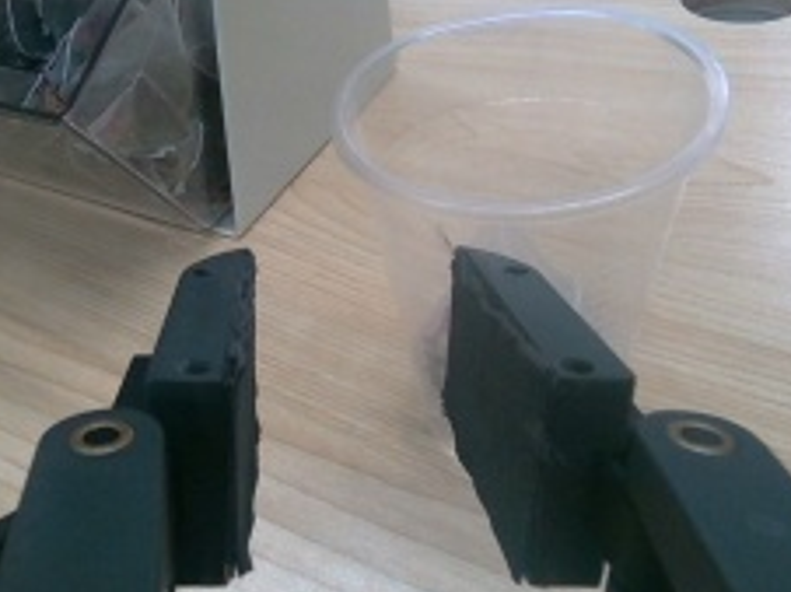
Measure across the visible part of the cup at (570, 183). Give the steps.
Physical size: about 5.2 cm
Endpoints: (379, 212), (701, 164)
Size in the image = sqrt((701 - 379)^2 + (212 - 164)^2) = 326 px
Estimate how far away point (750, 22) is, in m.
0.32
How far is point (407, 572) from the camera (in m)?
0.17
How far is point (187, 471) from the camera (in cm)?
7.8
